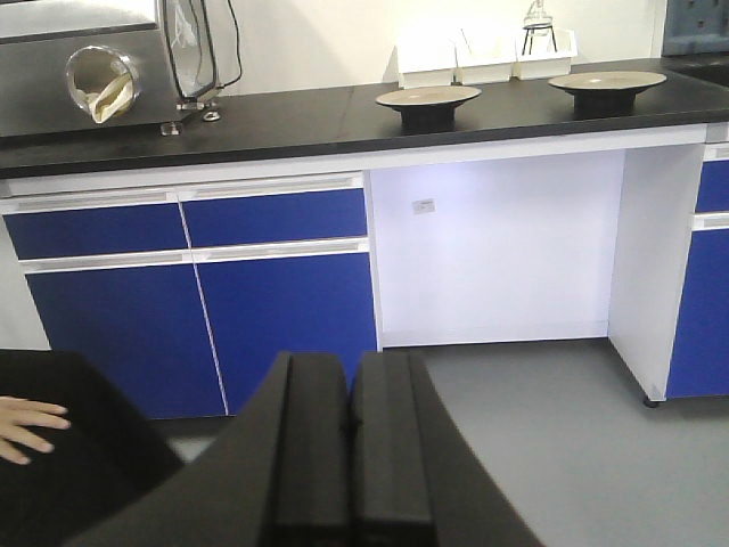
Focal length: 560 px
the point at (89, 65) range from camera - 125 centimetres
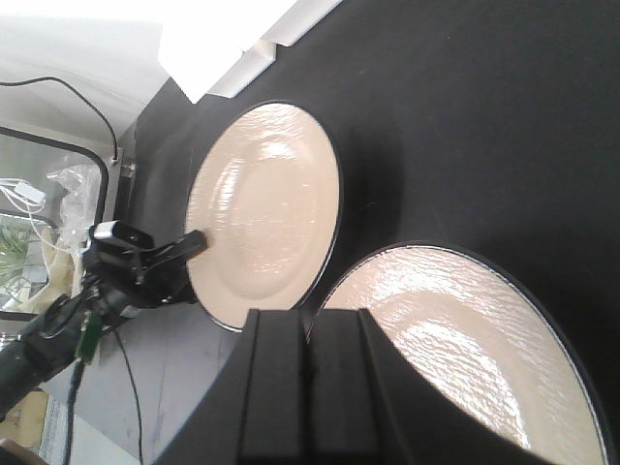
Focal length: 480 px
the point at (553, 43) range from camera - 29 centimetres
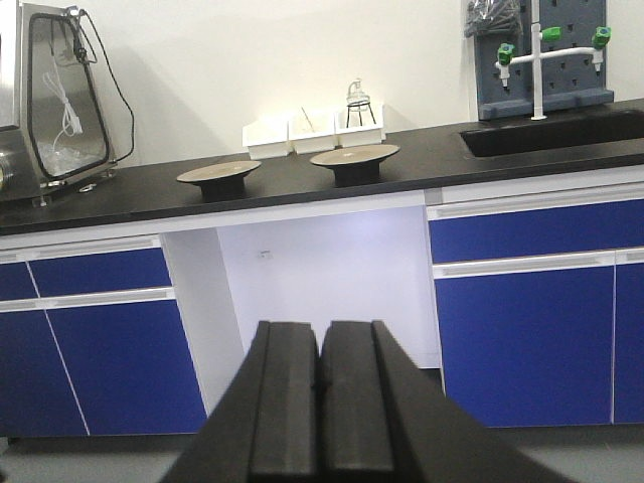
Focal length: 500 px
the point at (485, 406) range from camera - 128 centimetres
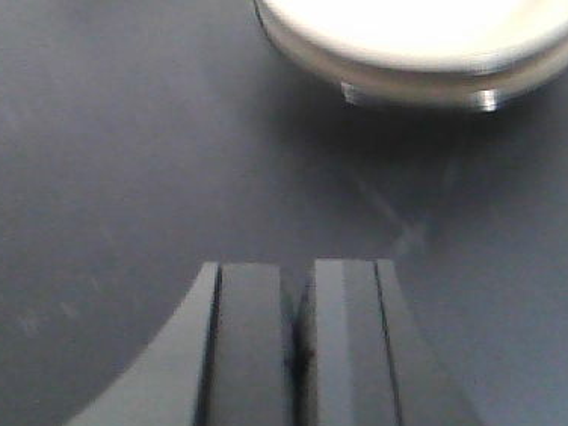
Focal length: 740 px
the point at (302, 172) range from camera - 45 centimetres
